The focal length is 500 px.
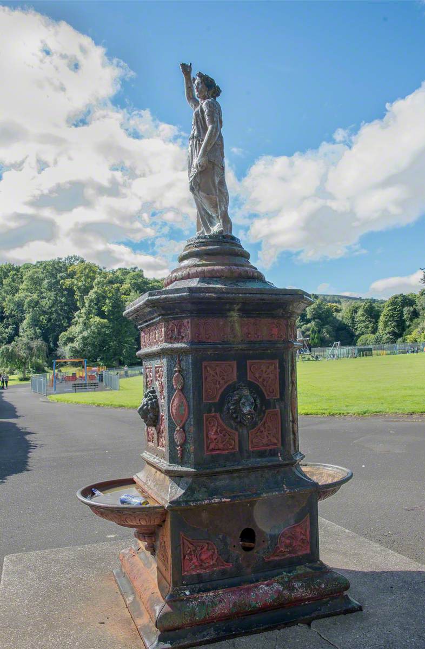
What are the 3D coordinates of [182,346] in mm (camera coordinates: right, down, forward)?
(-187, 140, 3143)

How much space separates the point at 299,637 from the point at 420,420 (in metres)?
9.54

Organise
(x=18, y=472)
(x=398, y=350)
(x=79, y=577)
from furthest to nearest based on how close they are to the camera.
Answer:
(x=398, y=350) → (x=18, y=472) → (x=79, y=577)

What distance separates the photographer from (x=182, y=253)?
12.4ft

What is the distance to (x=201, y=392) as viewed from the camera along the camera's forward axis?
10.3 ft

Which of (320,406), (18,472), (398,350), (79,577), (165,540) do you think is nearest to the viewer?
(165,540)

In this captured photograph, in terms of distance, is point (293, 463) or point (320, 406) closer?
point (293, 463)

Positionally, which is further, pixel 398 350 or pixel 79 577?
pixel 398 350

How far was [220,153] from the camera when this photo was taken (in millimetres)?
3910

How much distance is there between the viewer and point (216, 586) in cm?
300

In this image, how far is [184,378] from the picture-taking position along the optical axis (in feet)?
10.4

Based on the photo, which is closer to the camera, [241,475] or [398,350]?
[241,475]

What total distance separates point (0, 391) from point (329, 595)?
115 ft

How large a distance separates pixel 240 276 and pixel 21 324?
70436 millimetres

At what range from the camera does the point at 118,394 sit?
78.0ft

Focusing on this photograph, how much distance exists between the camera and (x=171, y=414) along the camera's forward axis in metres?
3.16

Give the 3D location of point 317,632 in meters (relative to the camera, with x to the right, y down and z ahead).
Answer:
(0.60, 1.76, 2.88)

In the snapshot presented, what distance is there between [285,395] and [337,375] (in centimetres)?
2557

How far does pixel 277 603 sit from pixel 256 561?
259mm

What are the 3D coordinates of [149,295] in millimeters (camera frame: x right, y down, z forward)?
(-403, -189, 3221)

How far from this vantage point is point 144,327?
3.78 m

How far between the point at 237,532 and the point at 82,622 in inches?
43.5

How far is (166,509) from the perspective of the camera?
9.75ft
